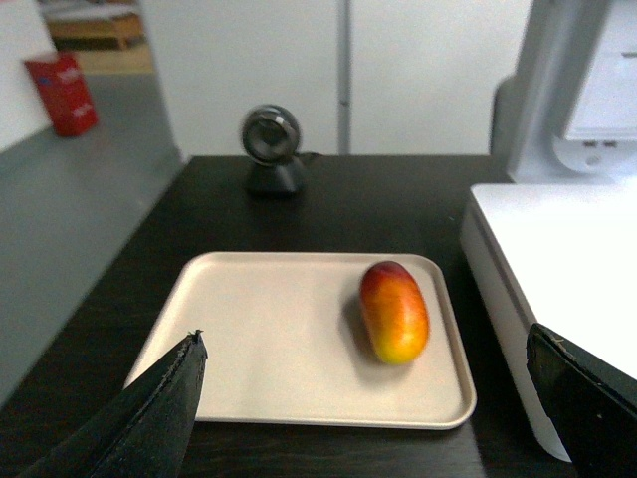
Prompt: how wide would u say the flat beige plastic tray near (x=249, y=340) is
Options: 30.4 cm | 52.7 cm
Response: 30.4 cm

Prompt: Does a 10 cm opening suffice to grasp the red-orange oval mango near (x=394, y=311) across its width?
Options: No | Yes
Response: Yes

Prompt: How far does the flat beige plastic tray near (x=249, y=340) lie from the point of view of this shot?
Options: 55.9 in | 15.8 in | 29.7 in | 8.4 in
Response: 15.8 in

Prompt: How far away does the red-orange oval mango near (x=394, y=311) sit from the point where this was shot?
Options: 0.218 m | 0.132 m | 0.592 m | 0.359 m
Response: 0.359 m

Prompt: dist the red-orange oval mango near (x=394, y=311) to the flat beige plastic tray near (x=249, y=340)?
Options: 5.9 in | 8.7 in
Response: 5.9 in

